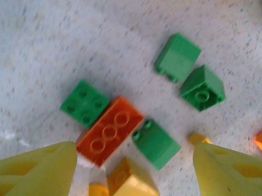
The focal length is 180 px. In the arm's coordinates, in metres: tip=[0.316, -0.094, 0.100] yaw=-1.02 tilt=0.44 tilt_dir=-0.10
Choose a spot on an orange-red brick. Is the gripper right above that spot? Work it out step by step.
Orange-red brick: pixel (110, 131)
Where the gripper would land: (114, 115)
Offset right in the image ≈ -0.004 m
Offset up in the image ≈ -0.015 m
Image right, in the arm's axes = (cos(yaw), sin(yaw)) = (cos(-1.02), sin(-1.02)) = (0.523, -0.852)
Image up, in the arm's axes = (-sin(yaw), cos(yaw)) = (0.852, 0.523)
Move = offset right · image right + offset up · image up = -0.004 · (0.523, -0.852) + (-0.015) · (0.852, 0.523) = (-0.015, -0.004) m
Goal = tip + move = (0.316, -0.094) + (-0.015, -0.004) = (0.301, -0.098) m
Distance to move = √((-0.015)² + (-0.004)²) = 0.016 m
Lined up (within 0.02 m)? 0.016 < 0.02, so yes
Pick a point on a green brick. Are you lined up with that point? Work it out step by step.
Green brick: pixel (156, 144)
Where the gripper would land: (114, 115)
Offset right in the image ≈ 0.039 m
Offset up in the image ≈ -0.030 m
Image right, in the arm's axes = (cos(yaw), sin(yaw)) = (cos(-1.02), sin(-1.02)) = (0.523, -0.852)
Image up, in the arm's axes = (-sin(yaw), cos(yaw)) = (0.852, 0.523)
Move = offset right · image right + offset up · image up = 0.039 · (0.523, -0.852) + (-0.030) · (0.852, 0.523) = (-0.005, -0.049) m
Goal = tip + move = (0.316, -0.094) + (-0.005, -0.049) = (0.311, -0.143) m
Distance to move = √((-0.005)² + (-0.049)²) = 0.049 m
Lined up (within 0.02 m)? 0.049 ≥ 0.02, so no
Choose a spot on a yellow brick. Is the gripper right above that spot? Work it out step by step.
Yellow brick: pixel (130, 177)
Where the gripper would land: (114, 115)
Offset right in the image ≈ 0.012 m
Offset up in the image ≈ -0.057 m
Image right, in the arm's axes = (cos(yaw), sin(yaw)) = (cos(-1.02), sin(-1.02)) = (0.523, -0.852)
Image up, in the arm's axes = (-sin(yaw), cos(yaw)) = (0.852, 0.523)
Move = offset right · image right + offset up · image up = 0.012 · (0.523, -0.852) + (-0.057) · (0.852, 0.523) = (-0.042, -0.040) m
Goal = tip + move = (0.316, -0.094) + (-0.042, -0.040) = (0.274, -0.134) m
Distance to move = √((-0.042)² + (-0.040)²) = 0.058 m
Lined up (within 0.02 m)? 0.058 ≥ 0.02, so no
